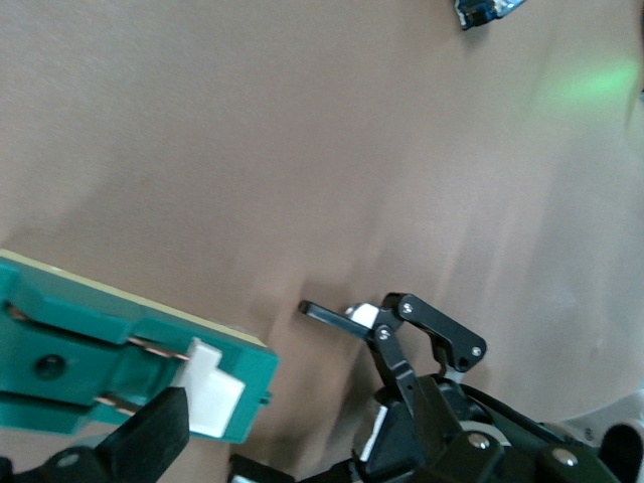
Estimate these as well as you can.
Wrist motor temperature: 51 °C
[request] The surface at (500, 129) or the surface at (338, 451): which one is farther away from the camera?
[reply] the surface at (500, 129)
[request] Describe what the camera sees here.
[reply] A pale, slightly shiny surface fills most of the view, with a patch of green light near the top right. A teal object with a white piece on it sits at the lower left, and black jointed mechanical parts reach in from the bottom. A small part of another object shows at the top edge.
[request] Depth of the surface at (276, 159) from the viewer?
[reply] about 20.3 cm
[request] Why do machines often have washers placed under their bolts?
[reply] A washer spreads the bolt's load over a wider area and helps protect the surface beneath it.
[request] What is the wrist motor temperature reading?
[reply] The wrist motor temperature is 51 °C.
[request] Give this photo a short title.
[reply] Black gripper beside a teal object
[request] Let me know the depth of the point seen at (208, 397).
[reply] about 15.1 cm
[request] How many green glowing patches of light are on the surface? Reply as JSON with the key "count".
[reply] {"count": 1}
